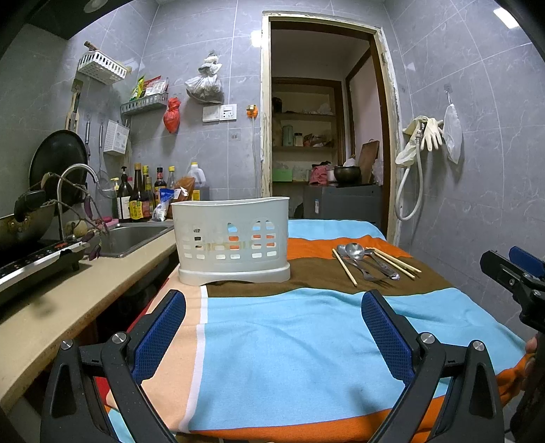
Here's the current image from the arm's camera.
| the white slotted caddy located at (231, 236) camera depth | 0.31 m |
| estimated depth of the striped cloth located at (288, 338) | 0.19 m |
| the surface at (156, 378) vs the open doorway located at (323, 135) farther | The open doorway located at (323, 135) |
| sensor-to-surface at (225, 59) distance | 0.90 m |
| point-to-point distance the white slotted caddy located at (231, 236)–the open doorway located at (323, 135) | 2.29 m |
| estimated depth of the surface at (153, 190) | 0.98 m |
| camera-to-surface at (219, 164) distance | 1.01 m |
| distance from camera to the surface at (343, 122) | 2.10 m |
